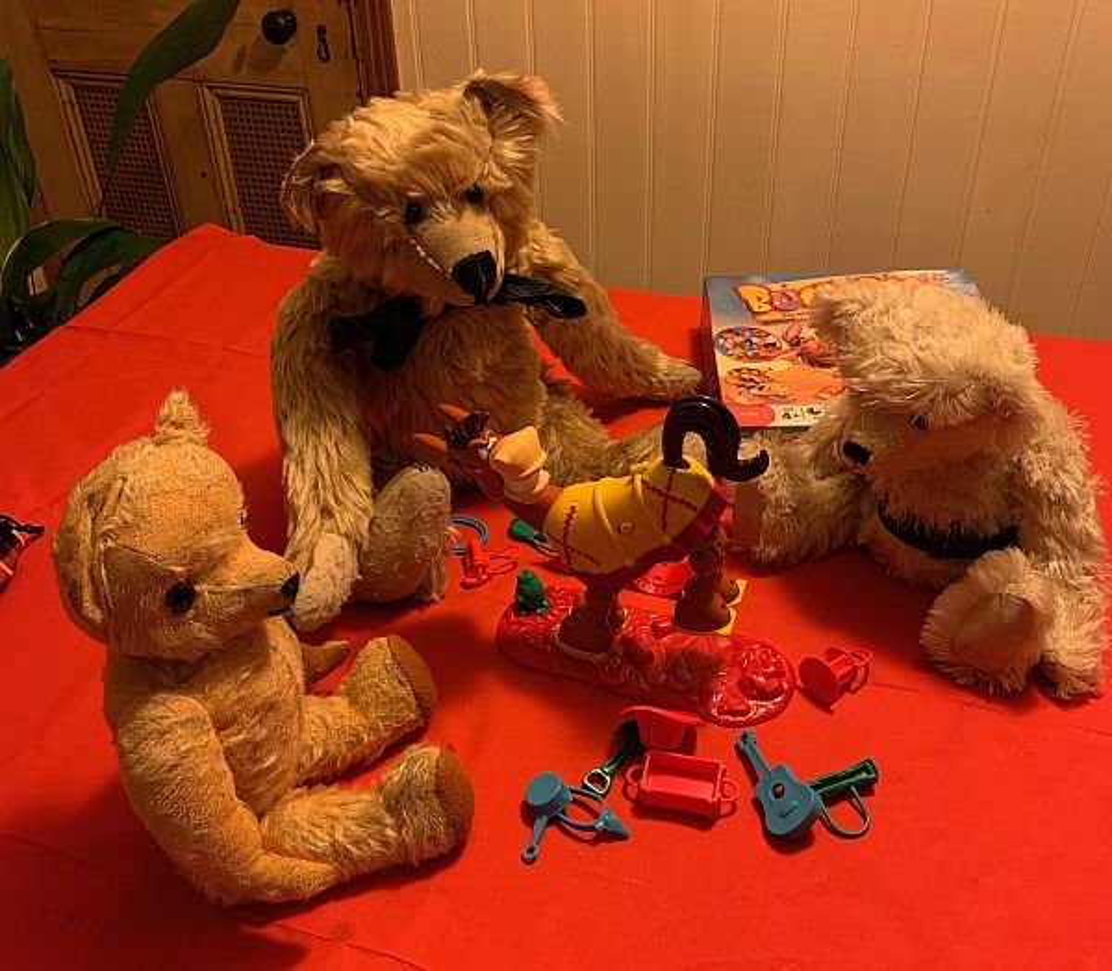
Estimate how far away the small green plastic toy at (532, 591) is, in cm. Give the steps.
Endpoints: (527, 568), (527, 615)
True size: about 4.1 cm
Size in the image = 615 - 568 = 47 px
Focal length: about 1040 px
Depth = focal length * true size / size in the image = 1040 * 4.1 / 47 = 90.7 cm
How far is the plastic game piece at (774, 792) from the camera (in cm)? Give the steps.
Endpoints: (735, 741), (819, 817)
True size: about 8.1 cm
Size in the image = sqrt((819 - 735)^2 + (817 - 741)^2) = 113 px
Depth = focal length * true size / size in the image = 1040 * 8.1 / 113 = 74.5 cm
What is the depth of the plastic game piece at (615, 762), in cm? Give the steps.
Endpoints: (635, 720), (588, 791)
True size: about 6.5 cm
Size in the image = sqrt((635 - 588)^2 + (791 - 720)^2) = 85 px
Depth = focal length * true size / size in the image = 1040 * 6.5 / 85 = 79.5 cm
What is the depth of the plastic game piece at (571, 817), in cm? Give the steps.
Endpoints: (530, 831), (627, 831)
True size: about 7.0 cm
Size in the image = 627 - 530 = 97 px
Depth = focal length * true size / size in the image = 1040 * 7.0 / 97 = 75.1 cm
